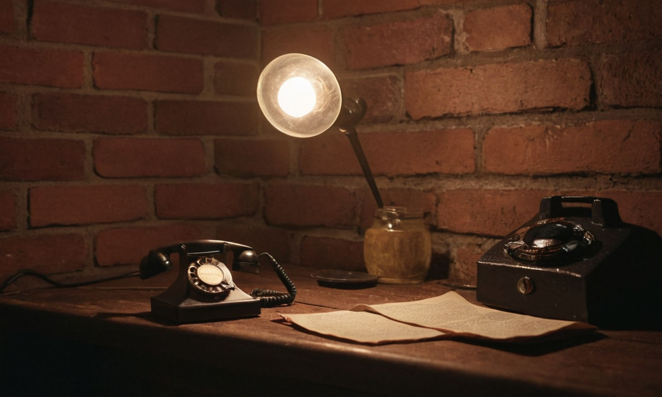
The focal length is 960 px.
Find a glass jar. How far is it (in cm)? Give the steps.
Pixel: (397, 246)
Opposite edges: (394, 207), (401, 283)
Span in pixels = sqrt((401 - 394)^2 + (283 - 207)^2) = 76 px
True span ≈ 10.7 cm
Depth = focal length * true span / span in pixels = 960 * 10.7 / 76 = 135.2 cm
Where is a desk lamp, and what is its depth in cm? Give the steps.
Pixel: (310, 104)
Opposite edges: (268, 64), (382, 203)
Span in pixels = sqrt((382 - 268)^2 + (203 - 64)^2) = 180 px
True span ≈ 24.1 cm
Depth = focal length * true span / span in pixels = 960 * 24.1 / 180 = 128.5 cm
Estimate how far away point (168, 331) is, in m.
1.084
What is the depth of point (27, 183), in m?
1.372
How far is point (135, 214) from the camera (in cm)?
146.8
